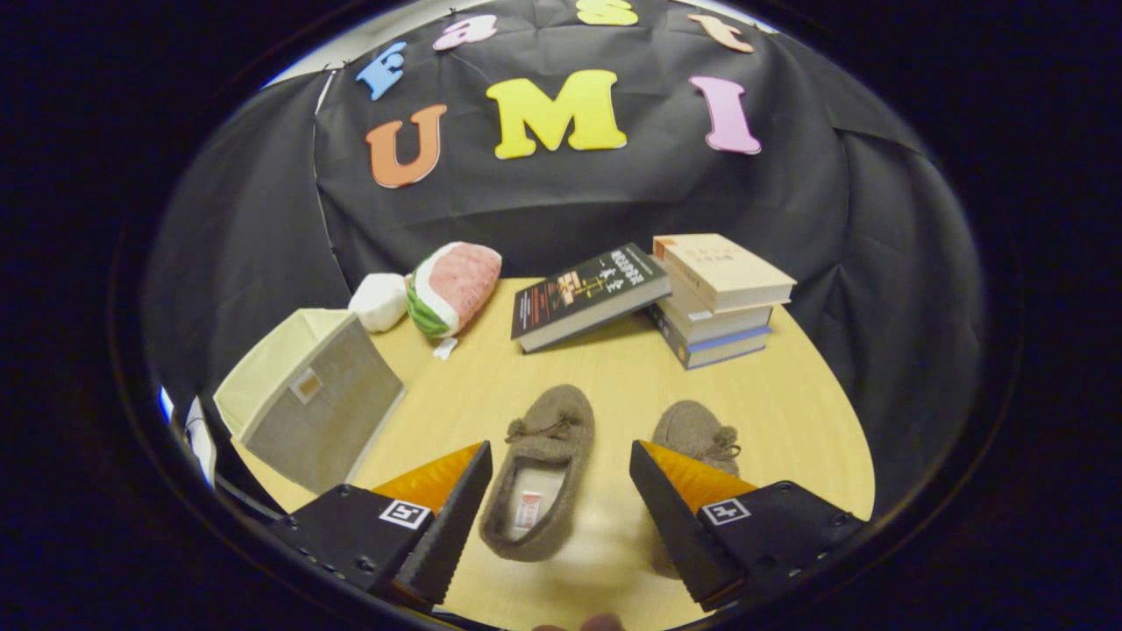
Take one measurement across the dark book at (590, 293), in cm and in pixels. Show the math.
Physical size ≈ 26.2 cm
Edges: (512, 327), (659, 265)
Size in the image = sqrt((659 - 512)^2 + (327 - 265)^2) = 160 px
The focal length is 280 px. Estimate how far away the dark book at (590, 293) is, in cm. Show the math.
Depth = focal length * physical size / size in the image = 280 * 26.2 / 160 = 45.9 cm
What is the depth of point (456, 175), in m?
0.658
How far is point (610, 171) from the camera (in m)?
0.613
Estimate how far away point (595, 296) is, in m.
0.426
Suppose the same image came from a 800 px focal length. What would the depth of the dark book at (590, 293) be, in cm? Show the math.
Depth = focal length * physical size / size in the image = 800 * 26.2 / 160 = 131.0 cm
